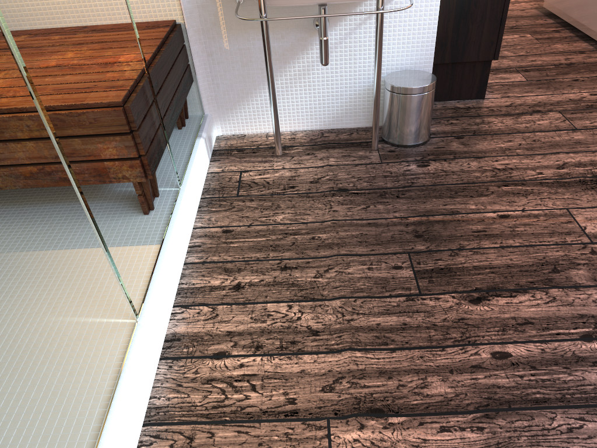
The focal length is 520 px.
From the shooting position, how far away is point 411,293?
5.14 ft

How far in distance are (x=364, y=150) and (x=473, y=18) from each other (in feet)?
2.73

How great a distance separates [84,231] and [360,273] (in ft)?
2.86

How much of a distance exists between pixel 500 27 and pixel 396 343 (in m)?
1.79

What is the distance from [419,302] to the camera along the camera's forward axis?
5.04 feet

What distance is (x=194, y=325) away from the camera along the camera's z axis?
152 cm

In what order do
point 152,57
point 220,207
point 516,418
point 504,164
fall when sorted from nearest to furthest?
1. point 516,418
2. point 152,57
3. point 220,207
4. point 504,164

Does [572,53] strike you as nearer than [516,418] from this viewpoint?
No

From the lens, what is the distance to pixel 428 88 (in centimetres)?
214

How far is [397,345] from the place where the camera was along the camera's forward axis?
1.41 m

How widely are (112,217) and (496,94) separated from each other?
222cm

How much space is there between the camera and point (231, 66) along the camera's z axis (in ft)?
7.56

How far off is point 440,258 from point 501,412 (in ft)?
1.88

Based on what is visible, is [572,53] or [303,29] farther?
[572,53]

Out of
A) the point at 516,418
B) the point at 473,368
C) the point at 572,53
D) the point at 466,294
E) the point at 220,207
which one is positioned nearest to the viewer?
the point at 516,418

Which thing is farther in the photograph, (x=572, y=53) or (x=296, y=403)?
(x=572, y=53)

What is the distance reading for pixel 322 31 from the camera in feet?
6.36

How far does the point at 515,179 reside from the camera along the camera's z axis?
80.3 inches

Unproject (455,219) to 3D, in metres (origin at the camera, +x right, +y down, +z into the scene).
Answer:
(0.56, -0.09, 1.85)

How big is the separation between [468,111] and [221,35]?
1250mm

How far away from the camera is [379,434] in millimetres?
1218

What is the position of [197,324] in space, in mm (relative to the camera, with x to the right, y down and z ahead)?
(-296, 235, 1522)

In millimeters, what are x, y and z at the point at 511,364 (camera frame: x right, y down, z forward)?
(554, 311, 1342)
